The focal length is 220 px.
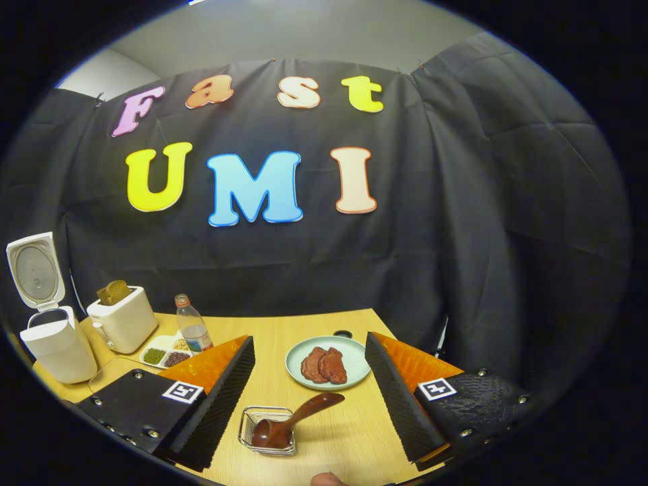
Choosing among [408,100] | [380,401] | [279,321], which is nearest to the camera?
[380,401]

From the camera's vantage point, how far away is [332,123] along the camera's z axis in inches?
29.44

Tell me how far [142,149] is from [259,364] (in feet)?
3.298

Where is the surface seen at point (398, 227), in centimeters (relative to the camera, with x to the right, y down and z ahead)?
(29.1, -7.0, 81.0)

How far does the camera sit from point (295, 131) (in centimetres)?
73.2

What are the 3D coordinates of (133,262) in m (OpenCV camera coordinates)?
(-0.802, 0.090, 0.654)

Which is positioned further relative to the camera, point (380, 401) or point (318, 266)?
point (318, 266)

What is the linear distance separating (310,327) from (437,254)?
0.584 meters

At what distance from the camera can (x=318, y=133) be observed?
74.7 cm

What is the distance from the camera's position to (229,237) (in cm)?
74.8

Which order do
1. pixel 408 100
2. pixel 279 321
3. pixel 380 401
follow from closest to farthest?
1. pixel 380 401
2. pixel 279 321
3. pixel 408 100

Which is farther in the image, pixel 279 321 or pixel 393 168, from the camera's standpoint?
pixel 393 168

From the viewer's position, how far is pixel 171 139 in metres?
0.620

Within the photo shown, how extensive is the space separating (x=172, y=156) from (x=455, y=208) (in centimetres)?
112.6

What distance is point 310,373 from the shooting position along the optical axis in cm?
37.7

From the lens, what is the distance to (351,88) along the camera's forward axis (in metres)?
0.738

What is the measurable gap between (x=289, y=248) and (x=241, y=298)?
29.5 centimetres

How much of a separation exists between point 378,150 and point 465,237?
50.7 cm

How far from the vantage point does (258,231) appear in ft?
2.501

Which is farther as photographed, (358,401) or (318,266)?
(318,266)

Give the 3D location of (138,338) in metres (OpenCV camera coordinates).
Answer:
(-0.520, 0.310, 0.384)

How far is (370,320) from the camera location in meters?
0.617

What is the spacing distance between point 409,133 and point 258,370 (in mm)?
1093
